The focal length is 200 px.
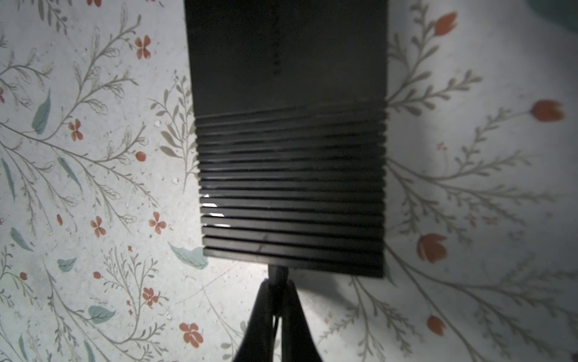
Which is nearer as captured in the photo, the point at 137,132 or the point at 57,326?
the point at 137,132

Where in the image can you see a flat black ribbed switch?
[291,141]

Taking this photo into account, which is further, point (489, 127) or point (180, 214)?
point (180, 214)

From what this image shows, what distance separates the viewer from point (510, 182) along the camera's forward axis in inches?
2.78

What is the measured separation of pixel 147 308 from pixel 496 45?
0.213m

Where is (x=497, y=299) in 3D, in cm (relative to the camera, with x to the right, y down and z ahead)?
(8.2, 4.3, 7.6)

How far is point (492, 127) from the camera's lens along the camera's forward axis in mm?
70

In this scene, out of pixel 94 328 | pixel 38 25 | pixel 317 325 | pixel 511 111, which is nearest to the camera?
pixel 511 111

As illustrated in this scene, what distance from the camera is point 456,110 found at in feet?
0.238

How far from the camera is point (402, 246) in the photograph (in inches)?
3.30

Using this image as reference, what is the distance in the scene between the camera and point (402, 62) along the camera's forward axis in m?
0.076

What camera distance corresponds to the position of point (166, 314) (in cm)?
13.1

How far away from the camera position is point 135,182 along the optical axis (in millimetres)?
124

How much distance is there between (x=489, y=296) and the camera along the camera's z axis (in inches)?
3.03

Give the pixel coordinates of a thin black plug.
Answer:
(277,270)

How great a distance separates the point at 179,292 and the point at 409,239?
5.11 inches

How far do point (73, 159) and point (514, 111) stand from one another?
232mm

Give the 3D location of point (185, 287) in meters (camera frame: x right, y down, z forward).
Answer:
(-0.057, 0.063, 0.123)
